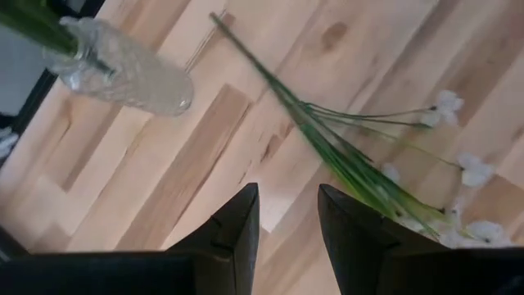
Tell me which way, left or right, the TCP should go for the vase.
Left.

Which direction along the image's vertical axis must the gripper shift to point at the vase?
Up.

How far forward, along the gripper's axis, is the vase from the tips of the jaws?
9.8 centimeters.

